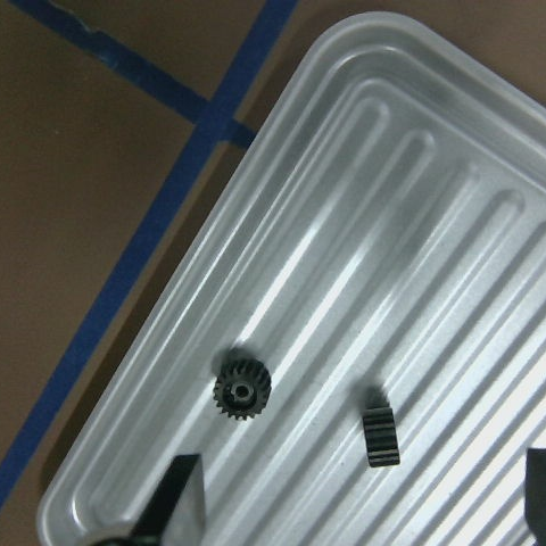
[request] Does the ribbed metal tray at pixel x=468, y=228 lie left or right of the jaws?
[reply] From the hand's current position, the ribbed metal tray at pixel x=468, y=228 is to the right.
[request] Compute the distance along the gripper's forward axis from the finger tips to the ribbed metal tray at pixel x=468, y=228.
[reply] Moving straight along its axis, the tool tip reaches the level of the ribbed metal tray at pixel x=468, y=228 after 4.1 centimetres.
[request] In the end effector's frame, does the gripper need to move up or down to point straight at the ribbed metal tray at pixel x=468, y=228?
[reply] In the tool frame, the vertical direction toward the ribbed metal tray at pixel x=468, y=228 is up.
